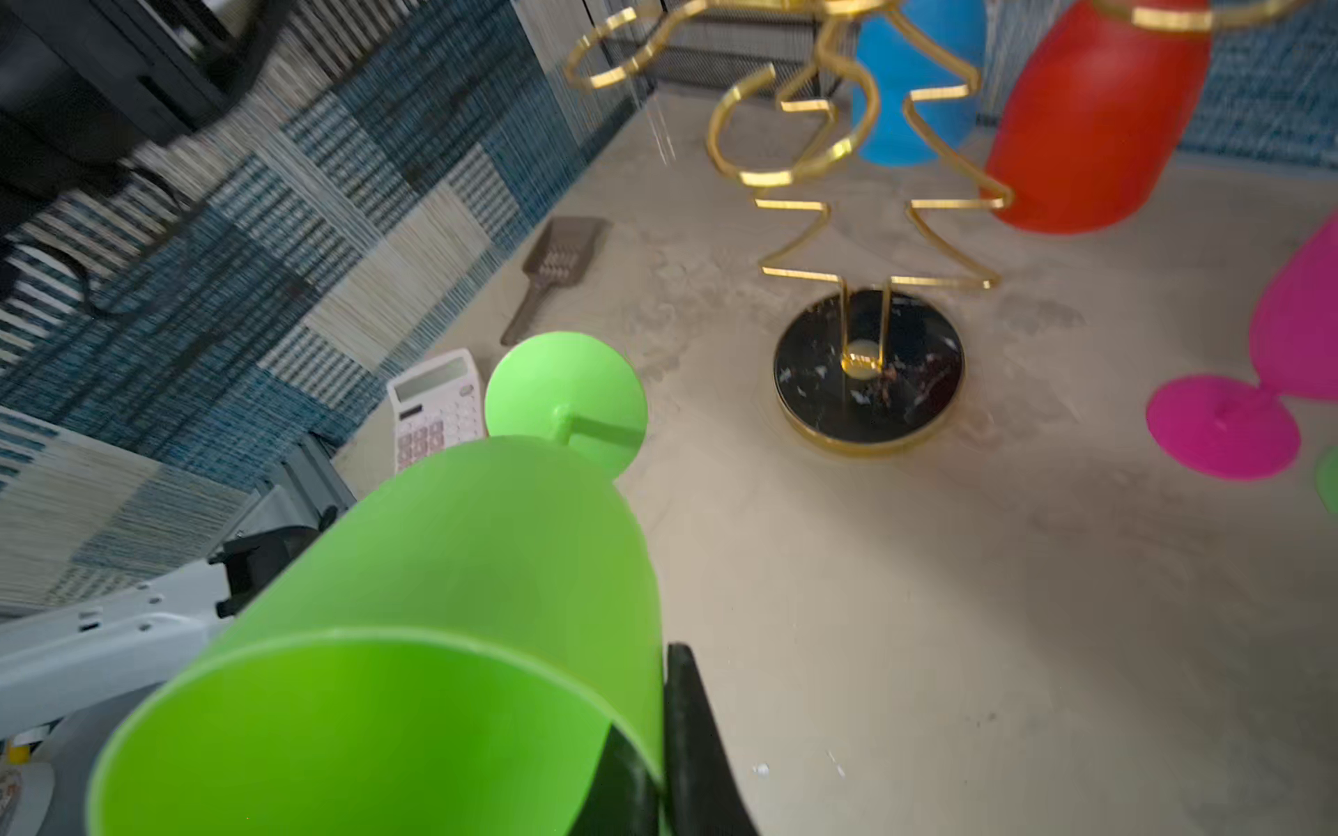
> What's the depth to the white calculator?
I'd estimate 554 millimeters.
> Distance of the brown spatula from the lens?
631 millimeters.
